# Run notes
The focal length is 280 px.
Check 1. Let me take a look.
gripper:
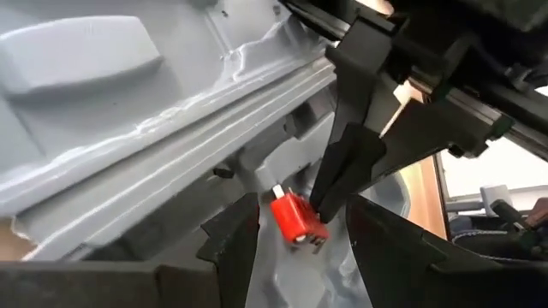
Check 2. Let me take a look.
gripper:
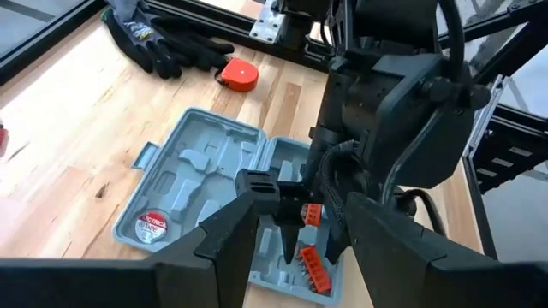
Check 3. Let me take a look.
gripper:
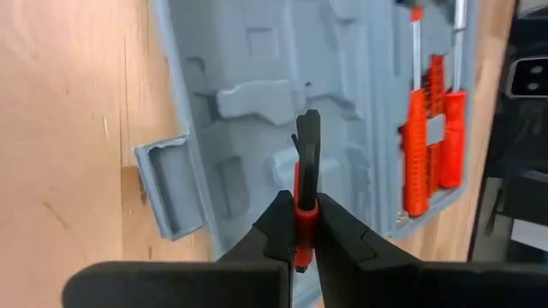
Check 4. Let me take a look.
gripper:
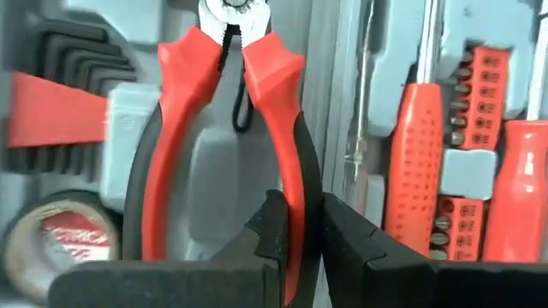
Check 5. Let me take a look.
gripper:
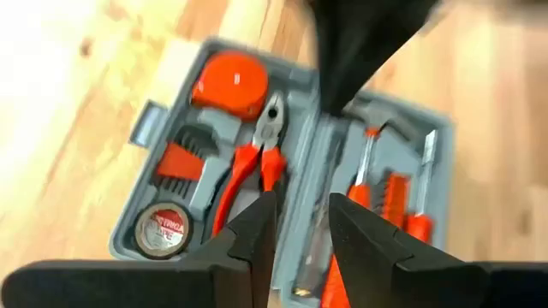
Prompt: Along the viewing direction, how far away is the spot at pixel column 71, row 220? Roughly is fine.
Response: 220 millimetres

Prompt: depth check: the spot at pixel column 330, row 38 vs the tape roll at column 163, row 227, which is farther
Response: the tape roll at column 163, row 227

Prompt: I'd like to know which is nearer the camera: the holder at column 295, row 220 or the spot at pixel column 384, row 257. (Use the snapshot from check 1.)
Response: the spot at pixel column 384, row 257

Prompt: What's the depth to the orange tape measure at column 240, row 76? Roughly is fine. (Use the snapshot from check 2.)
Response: 470 millimetres

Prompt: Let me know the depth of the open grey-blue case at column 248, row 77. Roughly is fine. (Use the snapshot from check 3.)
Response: 138 millimetres

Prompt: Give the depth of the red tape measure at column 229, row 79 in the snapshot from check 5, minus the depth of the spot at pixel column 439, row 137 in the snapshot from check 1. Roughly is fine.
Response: 142 millimetres

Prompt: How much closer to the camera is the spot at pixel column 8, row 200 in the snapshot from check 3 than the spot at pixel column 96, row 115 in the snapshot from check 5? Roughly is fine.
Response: 144 millimetres

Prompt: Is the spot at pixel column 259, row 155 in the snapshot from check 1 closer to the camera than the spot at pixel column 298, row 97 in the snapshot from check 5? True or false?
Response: true

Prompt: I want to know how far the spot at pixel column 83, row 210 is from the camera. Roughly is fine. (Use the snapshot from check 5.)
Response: 223 millimetres

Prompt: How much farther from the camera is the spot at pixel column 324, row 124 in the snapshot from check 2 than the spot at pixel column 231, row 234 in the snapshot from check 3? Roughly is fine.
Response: 106 millimetres

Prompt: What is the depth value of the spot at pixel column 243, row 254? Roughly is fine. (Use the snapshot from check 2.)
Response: 83 millimetres

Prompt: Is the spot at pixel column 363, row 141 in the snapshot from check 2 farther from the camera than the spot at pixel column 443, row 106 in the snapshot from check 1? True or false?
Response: true

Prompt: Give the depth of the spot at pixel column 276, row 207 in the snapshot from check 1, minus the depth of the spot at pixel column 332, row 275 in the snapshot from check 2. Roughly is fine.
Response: -201 millimetres

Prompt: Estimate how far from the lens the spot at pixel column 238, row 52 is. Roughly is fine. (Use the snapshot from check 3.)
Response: 133 millimetres

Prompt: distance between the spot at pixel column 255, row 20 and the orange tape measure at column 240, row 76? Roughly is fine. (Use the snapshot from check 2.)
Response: 189 millimetres

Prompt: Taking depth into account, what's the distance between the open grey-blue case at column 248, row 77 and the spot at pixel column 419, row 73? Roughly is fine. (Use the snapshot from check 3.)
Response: 138 millimetres

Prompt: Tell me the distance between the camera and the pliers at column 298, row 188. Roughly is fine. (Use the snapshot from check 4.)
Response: 89 millimetres

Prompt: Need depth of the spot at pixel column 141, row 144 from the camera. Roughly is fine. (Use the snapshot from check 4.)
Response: 91 millimetres

